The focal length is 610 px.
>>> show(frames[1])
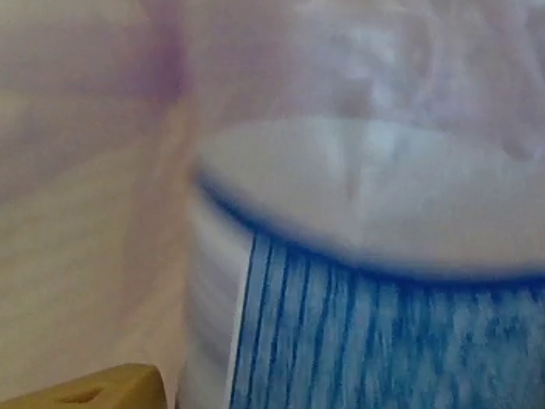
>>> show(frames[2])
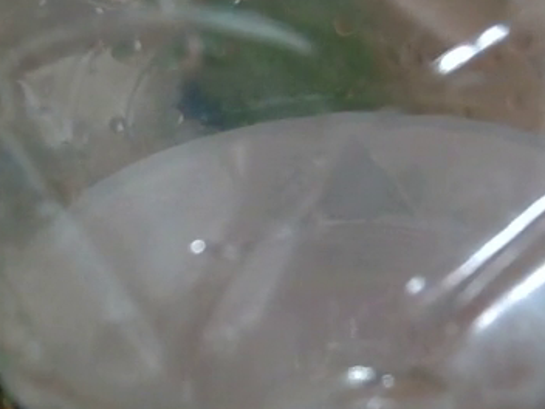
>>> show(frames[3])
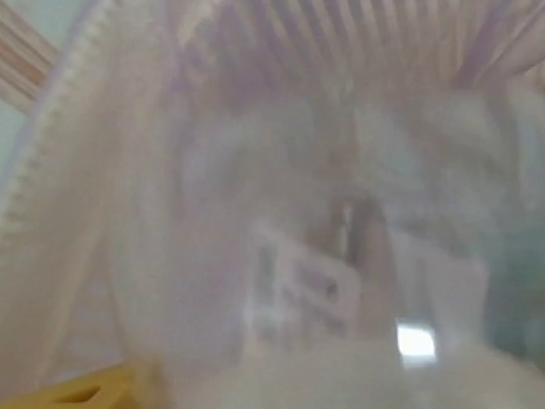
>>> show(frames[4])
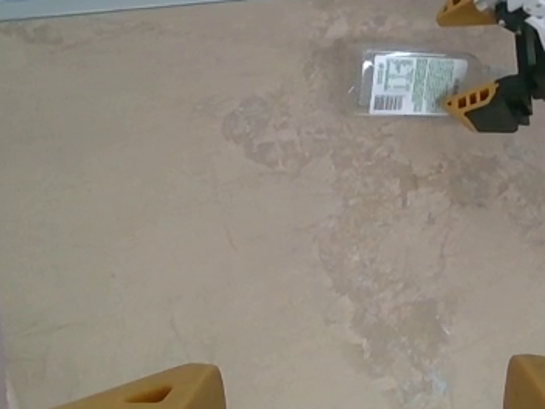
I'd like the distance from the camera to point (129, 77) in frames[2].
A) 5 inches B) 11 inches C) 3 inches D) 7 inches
D) 7 inches

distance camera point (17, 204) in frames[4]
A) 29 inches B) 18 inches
B) 18 inches

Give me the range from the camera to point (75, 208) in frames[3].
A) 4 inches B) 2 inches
A) 4 inches

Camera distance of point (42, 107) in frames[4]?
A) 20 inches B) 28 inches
A) 20 inches

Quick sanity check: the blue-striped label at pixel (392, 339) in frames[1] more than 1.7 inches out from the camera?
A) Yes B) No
A) Yes

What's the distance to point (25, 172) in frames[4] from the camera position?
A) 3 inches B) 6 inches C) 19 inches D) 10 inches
C) 19 inches

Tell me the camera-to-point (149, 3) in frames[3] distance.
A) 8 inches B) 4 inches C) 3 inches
B) 4 inches

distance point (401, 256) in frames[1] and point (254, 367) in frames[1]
1 inch.

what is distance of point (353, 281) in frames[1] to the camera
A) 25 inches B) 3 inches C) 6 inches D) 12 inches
B) 3 inches

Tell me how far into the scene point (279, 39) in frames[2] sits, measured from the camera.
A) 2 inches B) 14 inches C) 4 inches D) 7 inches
D) 7 inches

